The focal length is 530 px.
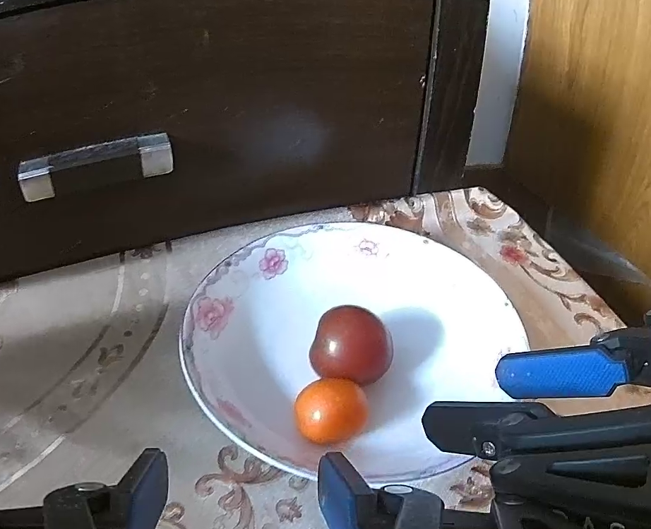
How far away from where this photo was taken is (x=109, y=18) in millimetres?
252

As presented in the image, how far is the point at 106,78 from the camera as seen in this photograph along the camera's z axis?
0.27 m

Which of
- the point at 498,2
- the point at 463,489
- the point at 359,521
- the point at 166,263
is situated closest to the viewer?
the point at 359,521

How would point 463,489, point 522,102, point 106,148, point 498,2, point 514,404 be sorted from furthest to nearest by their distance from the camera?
point 522,102
point 498,2
point 106,148
point 463,489
point 514,404

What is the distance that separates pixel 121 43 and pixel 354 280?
0.661ft

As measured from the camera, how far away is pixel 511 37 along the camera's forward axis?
0.85m

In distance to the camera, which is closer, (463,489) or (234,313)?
(463,489)

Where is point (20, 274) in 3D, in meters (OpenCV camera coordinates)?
(-0.201, 0.002, 0.306)

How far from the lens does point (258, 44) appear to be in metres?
0.30

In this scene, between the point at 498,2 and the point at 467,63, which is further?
the point at 498,2

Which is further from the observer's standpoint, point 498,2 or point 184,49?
point 498,2

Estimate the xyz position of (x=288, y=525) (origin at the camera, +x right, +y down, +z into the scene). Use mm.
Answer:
(-14, 117, 217)

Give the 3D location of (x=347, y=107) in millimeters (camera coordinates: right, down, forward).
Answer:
(17, -107, 347)

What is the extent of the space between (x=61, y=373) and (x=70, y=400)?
22 mm

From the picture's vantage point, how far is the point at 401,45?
0.34 meters

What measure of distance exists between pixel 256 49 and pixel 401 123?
0.12 m

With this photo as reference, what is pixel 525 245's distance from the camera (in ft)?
1.32

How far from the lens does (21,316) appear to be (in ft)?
0.95

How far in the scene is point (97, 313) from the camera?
0.998 ft

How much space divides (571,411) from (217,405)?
20.1 centimetres

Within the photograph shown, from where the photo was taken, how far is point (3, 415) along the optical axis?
0.24 metres

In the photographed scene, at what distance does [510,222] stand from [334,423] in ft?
0.89

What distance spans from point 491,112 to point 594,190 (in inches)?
9.73
